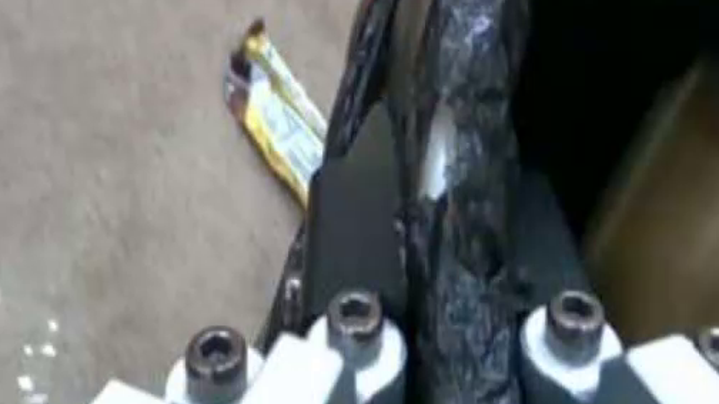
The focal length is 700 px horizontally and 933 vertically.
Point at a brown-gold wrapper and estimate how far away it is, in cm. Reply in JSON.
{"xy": [280, 112], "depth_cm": 55.6}
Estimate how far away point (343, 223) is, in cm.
10.9
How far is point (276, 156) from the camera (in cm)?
53.7
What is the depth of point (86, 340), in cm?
42.3
